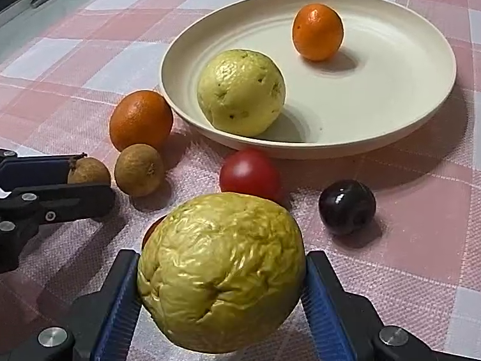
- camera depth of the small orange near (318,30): 24 centimetres
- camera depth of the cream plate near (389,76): 24 centimetres
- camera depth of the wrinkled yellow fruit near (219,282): 9 centimetres
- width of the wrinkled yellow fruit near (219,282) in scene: 4 centimetres
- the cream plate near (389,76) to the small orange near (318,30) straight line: 6 centimetres
